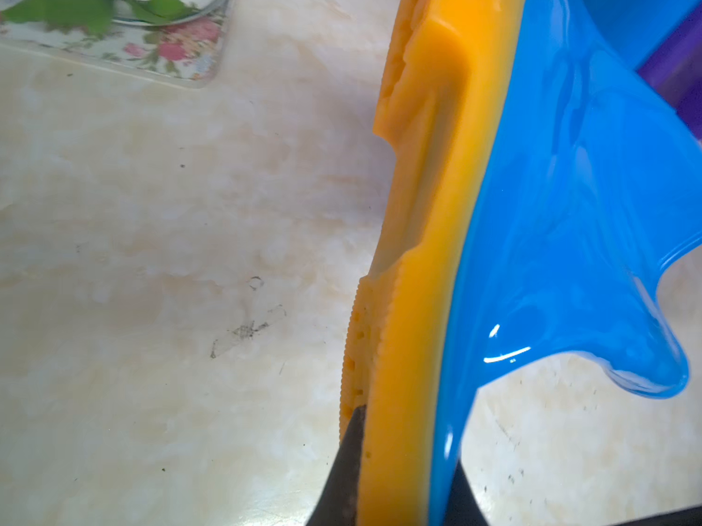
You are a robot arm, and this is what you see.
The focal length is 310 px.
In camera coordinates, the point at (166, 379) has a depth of 0.283 m.
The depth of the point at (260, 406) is 0.287 m.
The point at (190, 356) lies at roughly 0.290 m from the camera.
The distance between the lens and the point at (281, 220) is 0.337 m.
